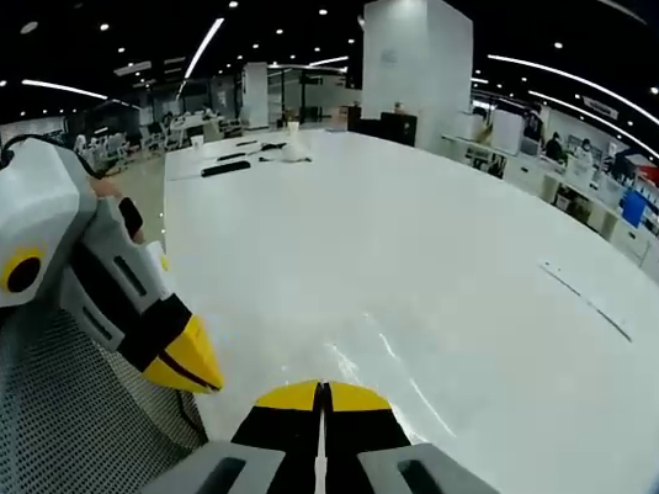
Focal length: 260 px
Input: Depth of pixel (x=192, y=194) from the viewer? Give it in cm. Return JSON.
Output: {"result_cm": 60.6}
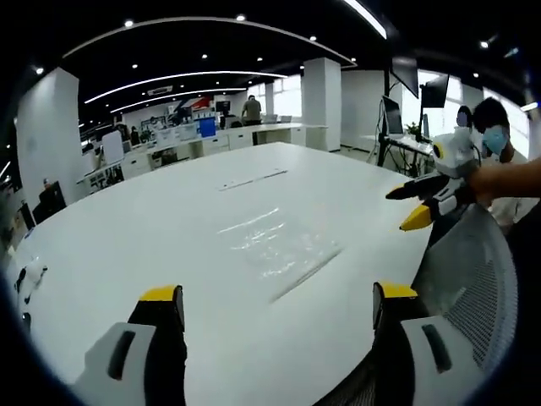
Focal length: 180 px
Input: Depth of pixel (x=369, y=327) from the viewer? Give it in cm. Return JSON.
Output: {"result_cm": 17.3}
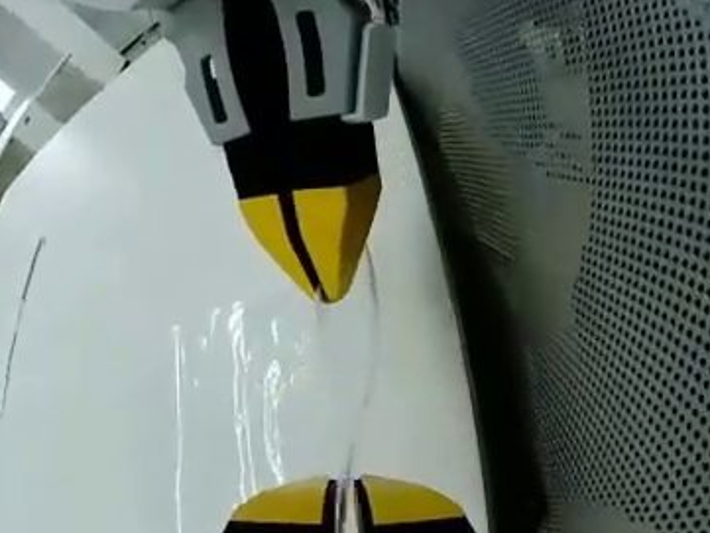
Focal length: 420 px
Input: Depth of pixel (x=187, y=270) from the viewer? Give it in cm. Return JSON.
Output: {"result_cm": 30.0}
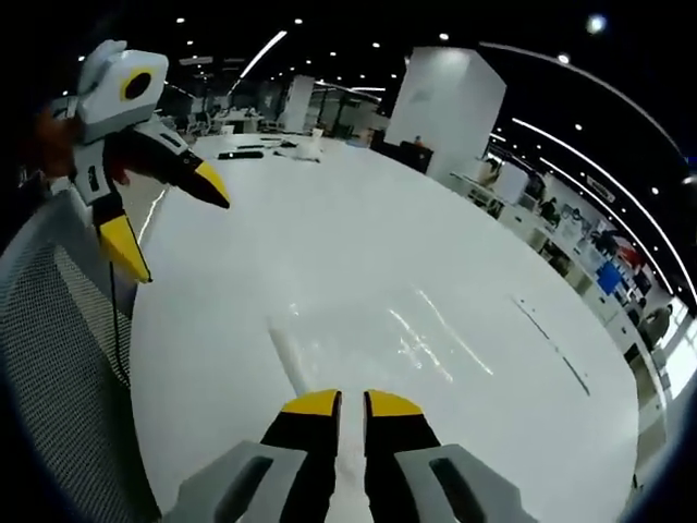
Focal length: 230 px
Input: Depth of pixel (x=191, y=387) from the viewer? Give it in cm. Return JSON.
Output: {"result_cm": 14.0}
